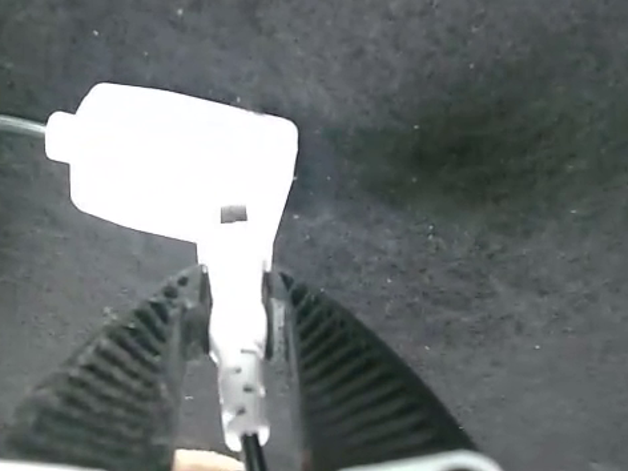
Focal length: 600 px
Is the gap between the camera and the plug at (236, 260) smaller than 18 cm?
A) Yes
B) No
A) Yes
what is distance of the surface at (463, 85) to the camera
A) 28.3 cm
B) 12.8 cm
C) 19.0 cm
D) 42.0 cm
B) 12.8 cm
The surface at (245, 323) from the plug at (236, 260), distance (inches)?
0.5 in
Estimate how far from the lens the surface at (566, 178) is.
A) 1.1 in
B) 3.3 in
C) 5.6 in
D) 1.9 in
C) 5.6 in
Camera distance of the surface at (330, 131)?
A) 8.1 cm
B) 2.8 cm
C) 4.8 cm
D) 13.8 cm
D) 13.8 cm
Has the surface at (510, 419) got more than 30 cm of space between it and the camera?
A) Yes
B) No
B) No
